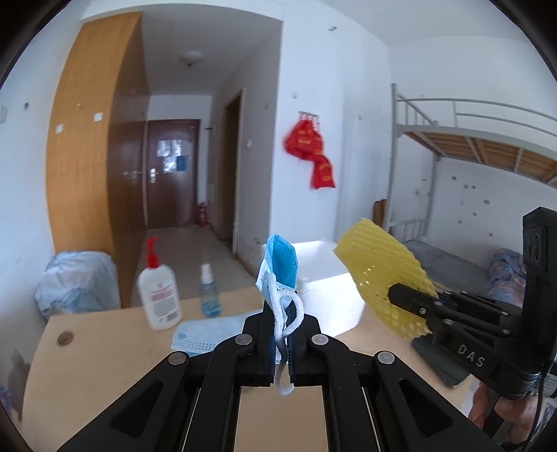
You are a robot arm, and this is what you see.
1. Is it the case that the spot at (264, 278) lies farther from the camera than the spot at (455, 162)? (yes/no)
no
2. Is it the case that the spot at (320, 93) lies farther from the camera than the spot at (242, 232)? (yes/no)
no
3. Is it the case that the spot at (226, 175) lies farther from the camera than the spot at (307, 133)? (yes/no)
yes
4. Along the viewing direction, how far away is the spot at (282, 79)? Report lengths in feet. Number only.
4.4
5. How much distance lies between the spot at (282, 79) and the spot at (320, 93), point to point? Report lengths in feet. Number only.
1.3
